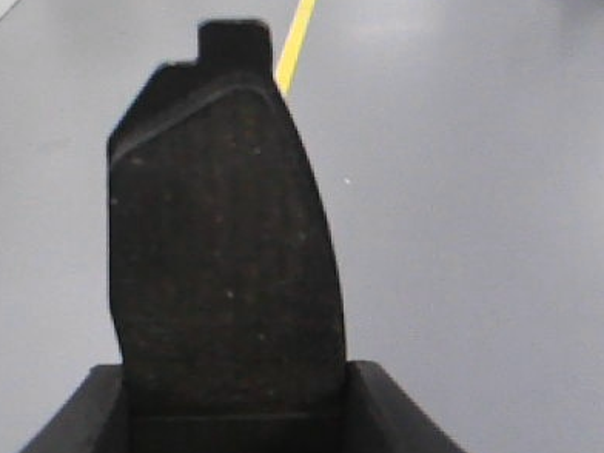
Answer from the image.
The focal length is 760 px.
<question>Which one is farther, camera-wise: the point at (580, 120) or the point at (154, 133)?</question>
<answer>point at (580, 120)</answer>
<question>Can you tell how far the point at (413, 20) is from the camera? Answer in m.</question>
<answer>2.63</answer>
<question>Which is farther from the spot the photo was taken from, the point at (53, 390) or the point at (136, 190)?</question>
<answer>point at (53, 390)</answer>
